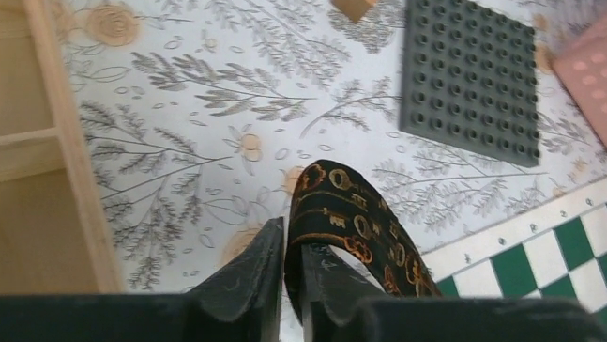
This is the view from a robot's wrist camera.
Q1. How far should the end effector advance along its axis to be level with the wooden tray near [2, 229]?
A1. 2.2 cm

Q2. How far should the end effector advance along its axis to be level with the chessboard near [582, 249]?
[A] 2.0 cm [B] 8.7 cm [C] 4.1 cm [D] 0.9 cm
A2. [B]

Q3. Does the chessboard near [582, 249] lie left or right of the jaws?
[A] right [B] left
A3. [A]

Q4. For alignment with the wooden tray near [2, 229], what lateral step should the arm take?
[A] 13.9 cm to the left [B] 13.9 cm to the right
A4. [A]

